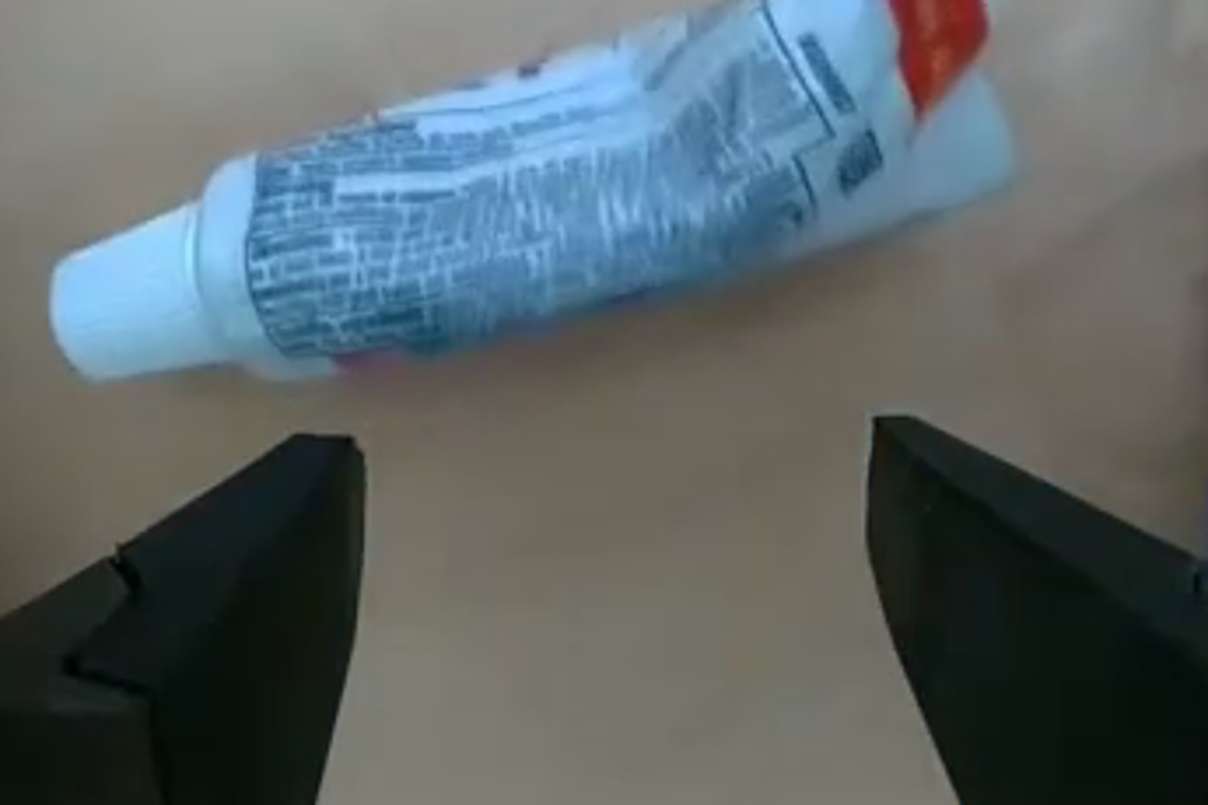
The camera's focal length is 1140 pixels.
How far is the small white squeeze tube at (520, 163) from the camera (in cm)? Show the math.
Actual span ≈ 2.7 cm
Endpoints: (489, 79), (576, 312)
Span in the image = √((576 - 489)² + (312 - 79)²) = 249 px
Distance = focal length × actual span / span in the image = 1140 × 2.7 / 249 = 12.4 cm
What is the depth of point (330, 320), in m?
0.12
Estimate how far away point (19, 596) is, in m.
0.16
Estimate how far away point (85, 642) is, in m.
0.06
